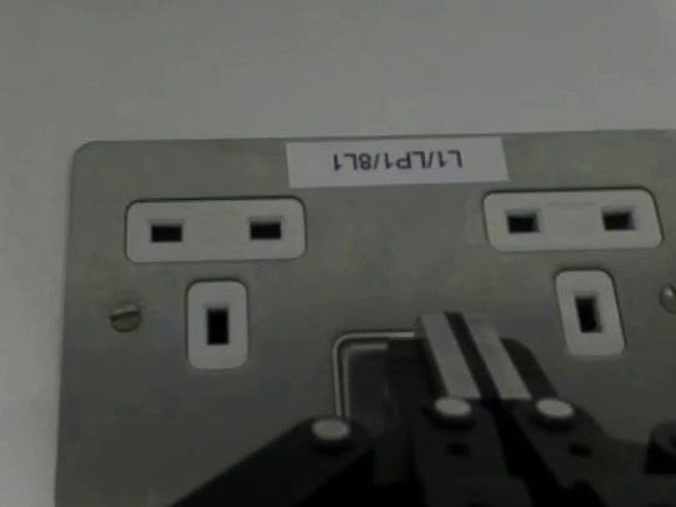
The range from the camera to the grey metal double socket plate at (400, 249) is 0.193 m.
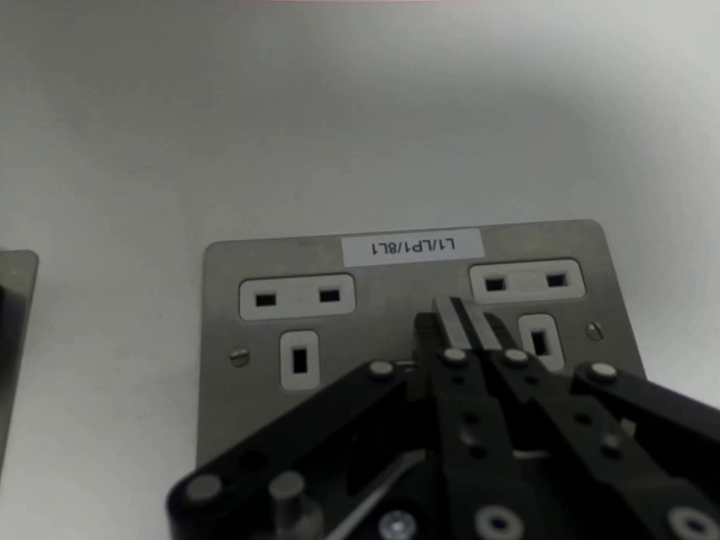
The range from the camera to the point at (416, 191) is 0.197 m.
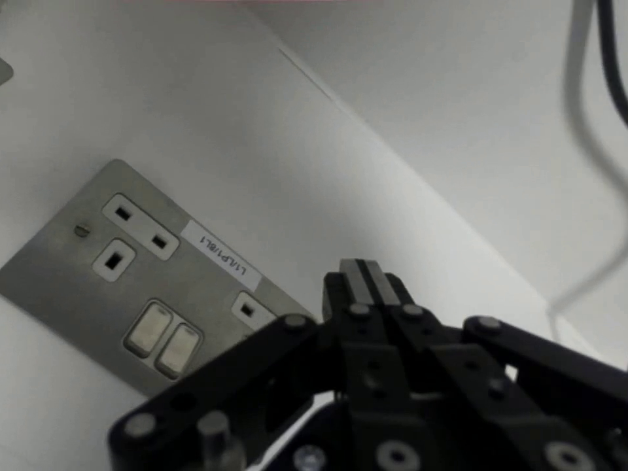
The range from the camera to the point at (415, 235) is 0.346 m.
